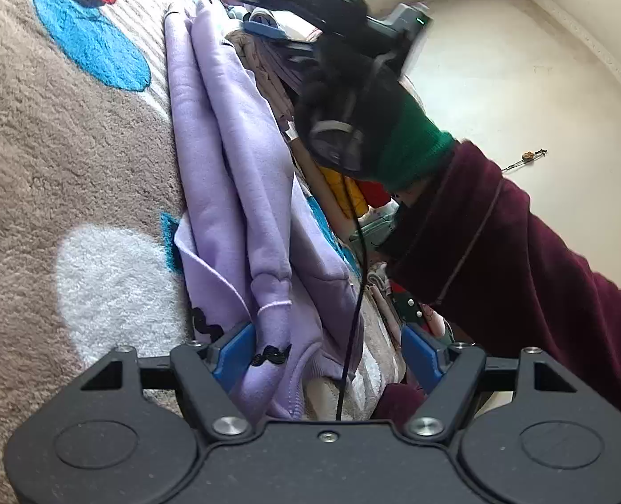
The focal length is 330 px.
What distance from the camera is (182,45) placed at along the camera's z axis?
231 mm

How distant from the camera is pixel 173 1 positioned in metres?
0.319

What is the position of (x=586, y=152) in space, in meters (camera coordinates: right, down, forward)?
(1.359, -0.502, 1.161)

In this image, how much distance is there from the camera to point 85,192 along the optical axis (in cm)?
10.3

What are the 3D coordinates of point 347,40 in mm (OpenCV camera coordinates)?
(29, -182, 241)

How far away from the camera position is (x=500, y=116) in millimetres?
1366

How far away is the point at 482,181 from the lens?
0.210 metres

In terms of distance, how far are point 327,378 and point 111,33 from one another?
304 millimetres

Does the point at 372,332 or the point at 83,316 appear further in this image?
the point at 372,332

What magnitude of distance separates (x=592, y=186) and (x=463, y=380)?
5.603 feet

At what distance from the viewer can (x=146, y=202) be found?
0.142 metres

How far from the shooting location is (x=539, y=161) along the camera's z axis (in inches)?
49.42

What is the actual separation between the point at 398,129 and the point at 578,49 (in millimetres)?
2209

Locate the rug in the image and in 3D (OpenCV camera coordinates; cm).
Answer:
(61, 167), at (-9.3, -3.1, 9.4)

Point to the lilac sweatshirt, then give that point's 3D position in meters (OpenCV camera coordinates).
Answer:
[239,180], at (-0.039, -0.039, 0.176)

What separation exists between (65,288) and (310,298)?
0.204m

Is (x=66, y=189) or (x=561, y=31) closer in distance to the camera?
(x=66, y=189)

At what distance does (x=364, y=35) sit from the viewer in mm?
236

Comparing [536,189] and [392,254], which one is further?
[536,189]
